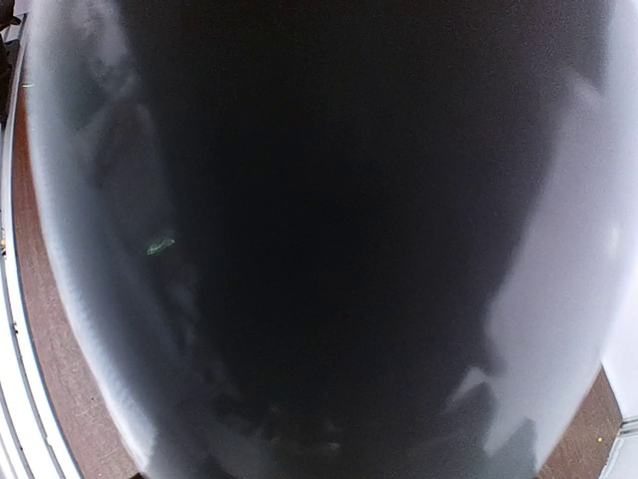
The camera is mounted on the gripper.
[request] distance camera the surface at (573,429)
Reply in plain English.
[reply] The surface at (573,429) is at a depth of 36.0 cm.
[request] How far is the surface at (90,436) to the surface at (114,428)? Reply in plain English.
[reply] The vector from the surface at (90,436) to the surface at (114,428) has a length of 2.3 cm.
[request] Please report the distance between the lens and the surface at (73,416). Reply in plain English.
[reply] The camera is separated from the surface at (73,416) by 19.1 cm.
